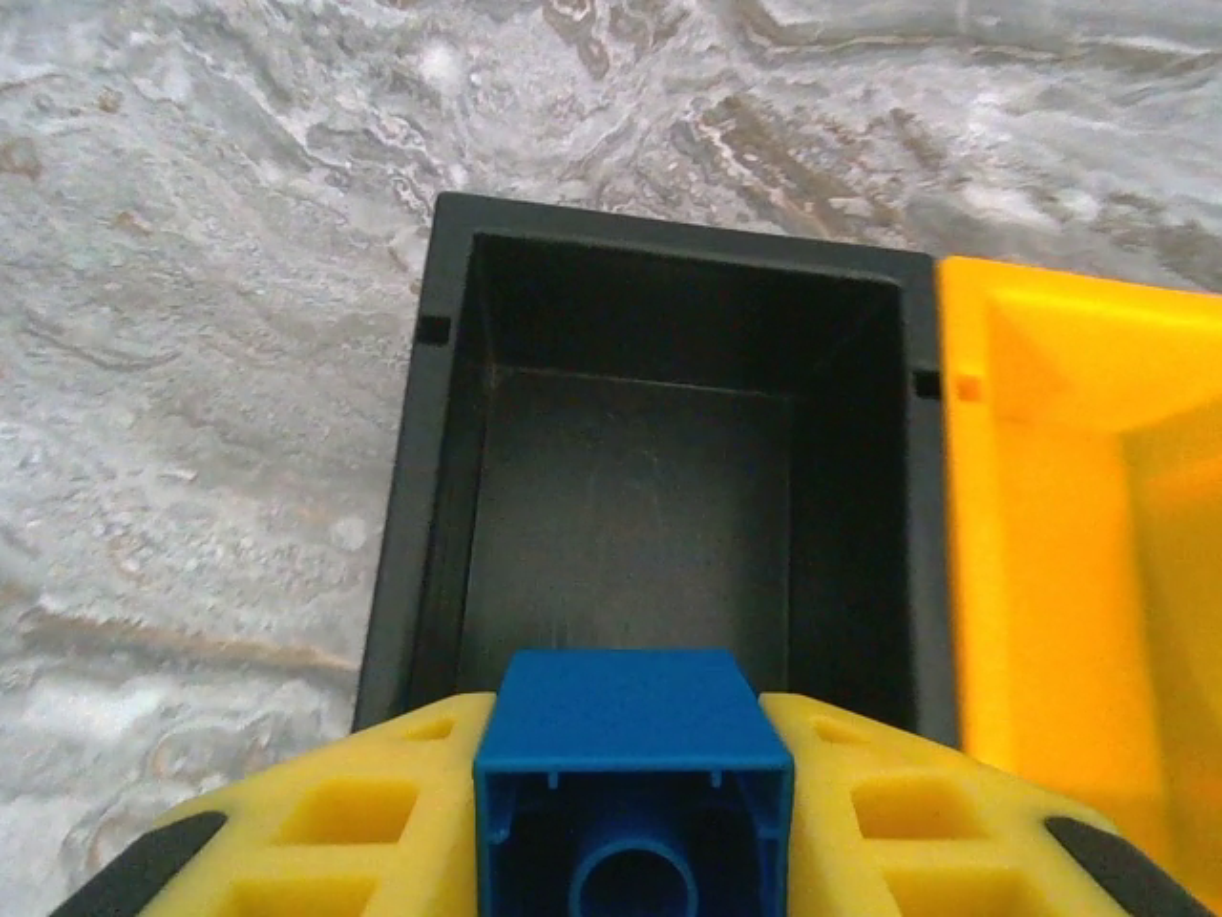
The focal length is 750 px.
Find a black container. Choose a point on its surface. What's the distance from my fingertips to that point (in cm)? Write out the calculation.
Where the fingertips would meet: pixel (630, 741), depth ≈ 9.3 cm
Black container: pixel (673, 430), depth ≈ 24.2 cm
Ahead = object depth - fingertip depth = 24.2 - 9.3 = 14.9 cm
Right of the fingertips ≈ 1.6 cm
Down from the fingertips ≈ -4.4 cm
Straight-line distance = sqrt(ahead^2 + right^2 + down^2) = sqrt(14.9^2 + 1.6^2 + (-4.4)^2) = 15.6 cm
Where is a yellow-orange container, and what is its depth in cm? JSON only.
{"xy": [1079, 381], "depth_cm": 21.9}
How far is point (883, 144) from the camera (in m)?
0.284
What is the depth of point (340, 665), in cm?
21.4
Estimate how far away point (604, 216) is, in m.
0.173
